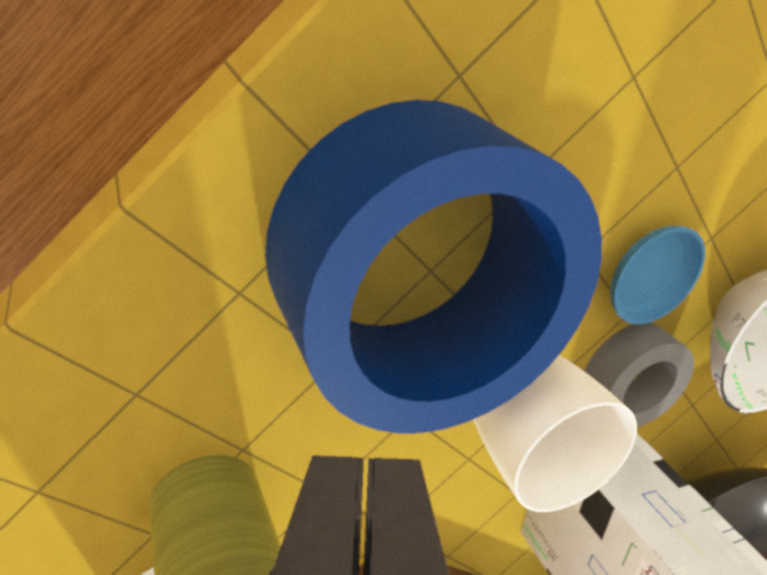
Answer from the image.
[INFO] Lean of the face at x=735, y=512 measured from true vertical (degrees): 58
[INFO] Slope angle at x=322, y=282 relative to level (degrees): 0
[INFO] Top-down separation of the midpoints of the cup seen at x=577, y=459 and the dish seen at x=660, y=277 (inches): 3.3
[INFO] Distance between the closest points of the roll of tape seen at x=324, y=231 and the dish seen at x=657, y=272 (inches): 2.1
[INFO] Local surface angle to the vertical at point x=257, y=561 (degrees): 2
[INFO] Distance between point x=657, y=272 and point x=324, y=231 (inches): 7.5
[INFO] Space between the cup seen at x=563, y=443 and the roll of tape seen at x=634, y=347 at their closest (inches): 0.8
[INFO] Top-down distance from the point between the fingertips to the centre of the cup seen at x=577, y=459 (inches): 6.3
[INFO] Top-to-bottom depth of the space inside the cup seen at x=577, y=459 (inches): 2.0
